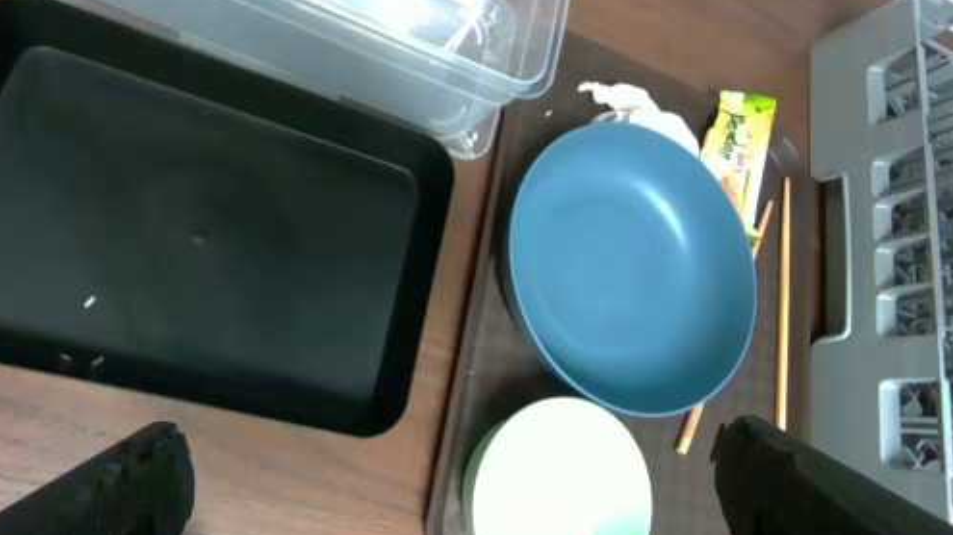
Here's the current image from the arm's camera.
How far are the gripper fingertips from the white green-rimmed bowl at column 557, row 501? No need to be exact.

Distance is 34 cm.

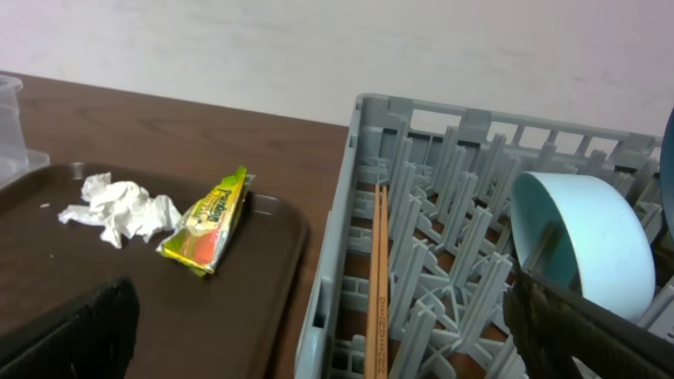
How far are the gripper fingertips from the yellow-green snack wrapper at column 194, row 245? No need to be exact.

Distance is 25 cm.

